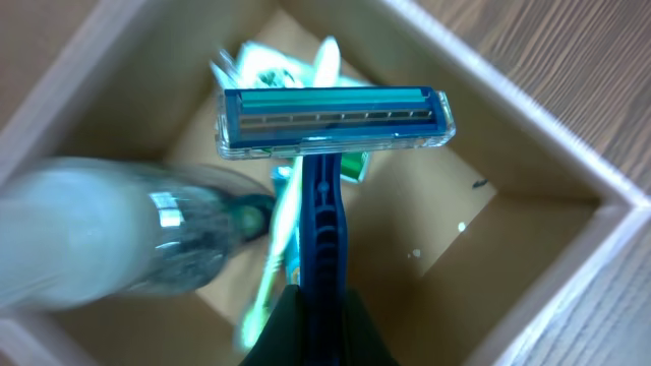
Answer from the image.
### Does the gap between the lens and the spot at 319,65 exceed 10 centimetres?
yes

### Does the gap between the lens and the spot at 113,43 exceed 24 centimetres?
no

### Does the gap between the lens and the spot at 492,349 exceed 20 centimetres?
no

### Does the gap between the lens and the spot at 397,256 exceed 10 centimetres?
yes

